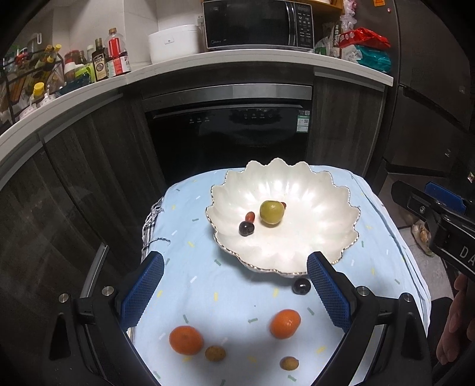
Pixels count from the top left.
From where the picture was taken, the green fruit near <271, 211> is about 32.2 cm away.
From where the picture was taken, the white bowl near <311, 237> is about 31.5 cm away.
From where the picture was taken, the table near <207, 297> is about 25.4 cm away.
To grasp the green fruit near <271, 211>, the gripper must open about 4.6 cm.
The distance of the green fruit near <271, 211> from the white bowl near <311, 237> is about 9.2 cm.
